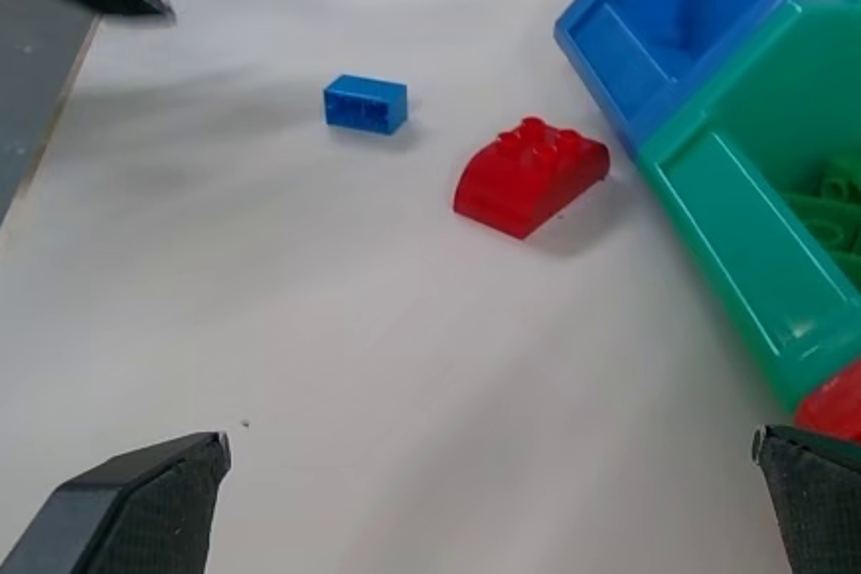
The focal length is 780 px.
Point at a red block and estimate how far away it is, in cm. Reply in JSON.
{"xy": [538, 166], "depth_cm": 28.1}
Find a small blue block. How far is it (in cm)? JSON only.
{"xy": [366, 105], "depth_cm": 32.8}
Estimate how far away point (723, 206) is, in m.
0.230
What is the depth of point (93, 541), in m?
0.067
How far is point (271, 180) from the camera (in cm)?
31.9
